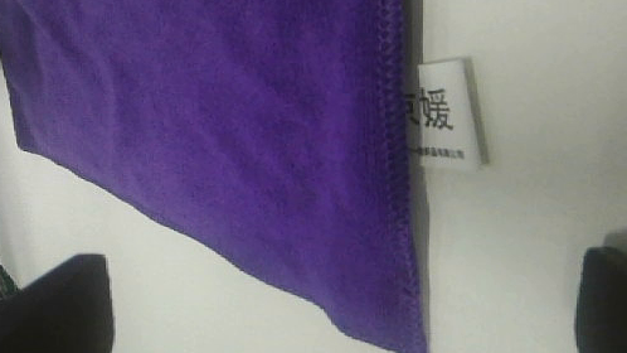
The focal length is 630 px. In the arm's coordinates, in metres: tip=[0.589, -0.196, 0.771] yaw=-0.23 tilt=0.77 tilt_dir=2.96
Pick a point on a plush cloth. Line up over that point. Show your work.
Plush cloth: at (198, 18)
Where the gripper would land: (464, 218)
Offset right in the picture ≈ -0.104 m
Offset up in the picture ≈ 0.030 m
Picture right, in the arm's axes = (cos(yaw), sin(yaw)) = (cos(-0.23), sin(-0.23)) = (0.974, -0.228)
Picture up, in the arm's axes = (-sin(yaw), cos(yaw)) = (0.228, 0.974)
Move = offset right × picture right + offset up × picture up = -0.104 × (0.974, -0.228) + 0.030 × (0.228, 0.974) = (-0.094, 0.053) m
New position = tip + move = (0.589, -0.196) + (-0.094, 0.053) = (0.495, -0.143) m
Distance to move = √((-0.094)² + 0.053²) = 0.108 m
Lined up before moving (within 0.02 m)? 0.108 ≥ 0.02, so no
